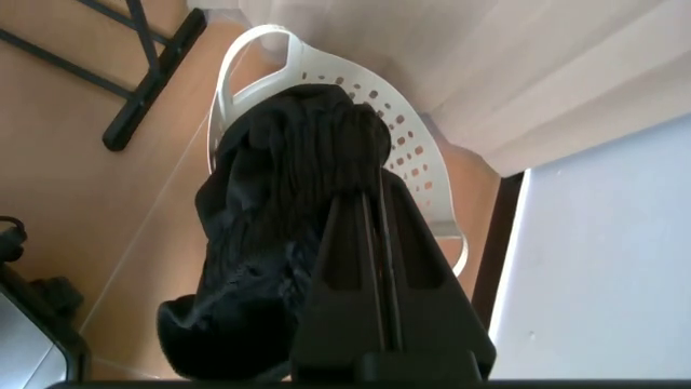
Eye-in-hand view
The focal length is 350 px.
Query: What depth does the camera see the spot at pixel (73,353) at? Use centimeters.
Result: Maybe 46.6 centimeters.
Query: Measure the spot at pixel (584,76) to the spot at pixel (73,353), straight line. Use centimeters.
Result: 95.6 centimeters or so.
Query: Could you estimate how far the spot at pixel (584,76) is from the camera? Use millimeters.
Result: About 665 millimeters.
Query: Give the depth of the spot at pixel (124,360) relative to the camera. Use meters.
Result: Roughly 0.680 meters from the viewpoint.
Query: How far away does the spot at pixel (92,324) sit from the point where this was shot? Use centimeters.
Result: Looks like 67.7 centimeters.
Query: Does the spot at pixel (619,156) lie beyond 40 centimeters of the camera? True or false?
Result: true
